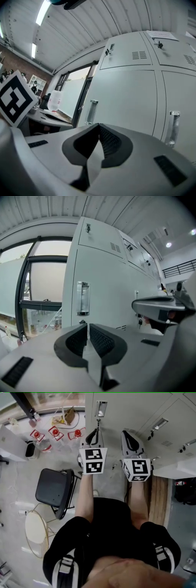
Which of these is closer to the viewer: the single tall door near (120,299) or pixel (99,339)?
pixel (99,339)
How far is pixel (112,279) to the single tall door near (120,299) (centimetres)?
8.8
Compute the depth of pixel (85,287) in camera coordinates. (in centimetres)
18.4
